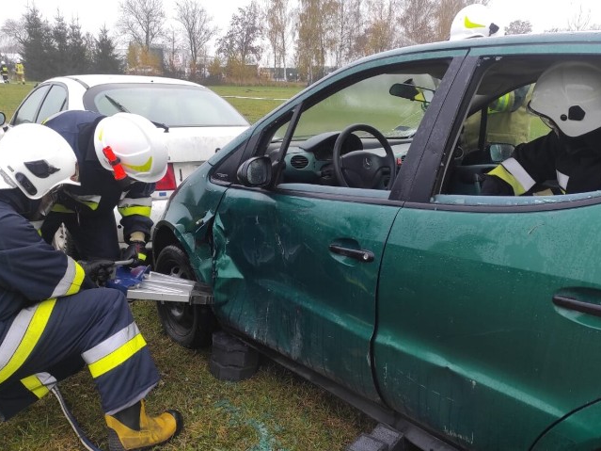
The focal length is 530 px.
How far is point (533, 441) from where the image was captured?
4.79ft

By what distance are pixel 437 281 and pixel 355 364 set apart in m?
0.53

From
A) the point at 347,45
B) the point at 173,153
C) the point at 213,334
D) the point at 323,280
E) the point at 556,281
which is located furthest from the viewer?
the point at 347,45

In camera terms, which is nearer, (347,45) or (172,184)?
(172,184)

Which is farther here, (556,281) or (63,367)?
(63,367)

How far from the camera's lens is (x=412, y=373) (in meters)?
1.74

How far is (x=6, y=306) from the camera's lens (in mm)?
2104

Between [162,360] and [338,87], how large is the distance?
1875 mm

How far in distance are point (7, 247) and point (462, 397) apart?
5.59 ft

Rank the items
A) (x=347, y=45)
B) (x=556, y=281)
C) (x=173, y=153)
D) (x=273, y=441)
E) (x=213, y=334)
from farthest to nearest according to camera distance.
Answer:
(x=347, y=45), (x=173, y=153), (x=213, y=334), (x=273, y=441), (x=556, y=281)

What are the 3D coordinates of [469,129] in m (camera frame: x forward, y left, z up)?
(3.07, -0.98, 0.56)

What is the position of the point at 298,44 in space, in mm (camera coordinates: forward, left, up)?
(42280, 152, 14395)

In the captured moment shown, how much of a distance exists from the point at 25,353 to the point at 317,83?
5.40 feet

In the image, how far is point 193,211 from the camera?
112 inches

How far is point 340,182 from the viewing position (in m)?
2.39

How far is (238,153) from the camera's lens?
2659 millimetres

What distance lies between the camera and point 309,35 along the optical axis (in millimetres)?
40533

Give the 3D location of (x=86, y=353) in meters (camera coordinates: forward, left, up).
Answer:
(2.24, 0.90, -0.54)

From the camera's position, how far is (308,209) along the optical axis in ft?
6.89

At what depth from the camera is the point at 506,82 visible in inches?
94.7

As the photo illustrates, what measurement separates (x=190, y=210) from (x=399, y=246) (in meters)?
1.49

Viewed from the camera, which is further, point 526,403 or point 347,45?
point 347,45

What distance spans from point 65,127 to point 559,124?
2457 millimetres
